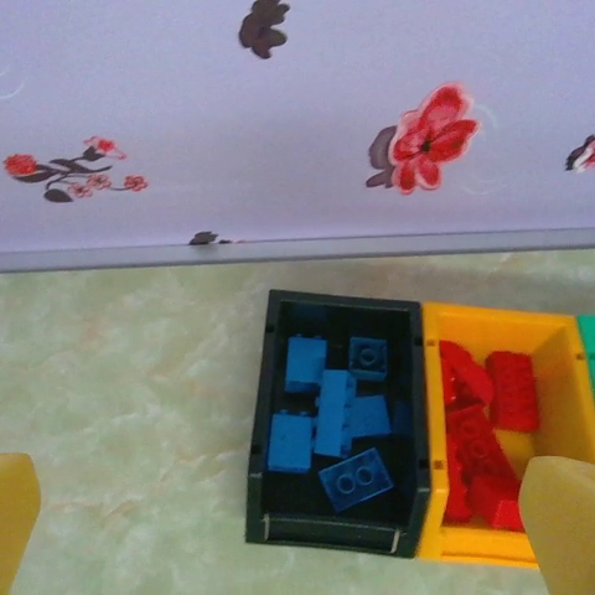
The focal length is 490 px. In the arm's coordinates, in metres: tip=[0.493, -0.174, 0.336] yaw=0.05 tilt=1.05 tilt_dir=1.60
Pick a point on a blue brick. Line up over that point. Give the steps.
Blue brick: pixel (360, 477)
Where the gripper would land: (264, 546)
Offset right in the picture ≈ 0.072 m
Offset up in the picture ≈ 0.049 m
Picture right, in the arm's axes = (cos(yaw), sin(yaw)) = (cos(0.05), sin(0.05)) = (0.999, 0.050)
Picture up, in the arm's axes = (-sin(yaw), cos(yaw)) = (-0.050, 0.999)
Move = offset right × picture right + offset up × picture up = 0.072 × (0.999, 0.050) + 0.049 × (-0.050, 0.999) = (0.069, 0.053) m
New position = tip + move = (0.493, -0.174) + (0.069, 0.053) = (0.562, -0.121) m
Distance to move = √(0.069² + 0.053²) = 0.087 m
Lined up already (within 0.02 m)? 0.087 ≥ 0.02, so no
